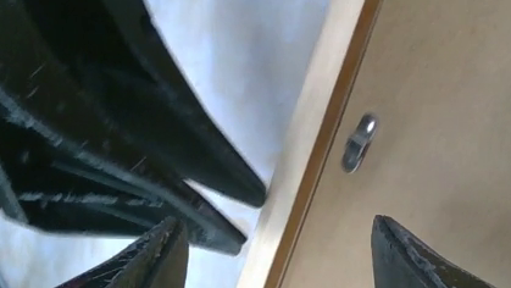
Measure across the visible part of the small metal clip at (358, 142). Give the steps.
Physical size ≈ 2.3 cm
Endpoints: (345, 171), (371, 115)
Apparent size = √((371 − 345)² + (171 − 115)²) = 62 px
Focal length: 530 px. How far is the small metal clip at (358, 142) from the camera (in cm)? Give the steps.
Depth = focal length × physical size / apparent size = 530 × 2.3 / 62 = 19.7 cm
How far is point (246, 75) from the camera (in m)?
0.250
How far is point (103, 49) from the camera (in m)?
0.173
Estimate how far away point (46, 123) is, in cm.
14.7
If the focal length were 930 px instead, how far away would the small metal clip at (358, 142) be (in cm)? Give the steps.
Depth = focal length × physical size / apparent size = 930 × 2.3 / 62 = 34.5 cm
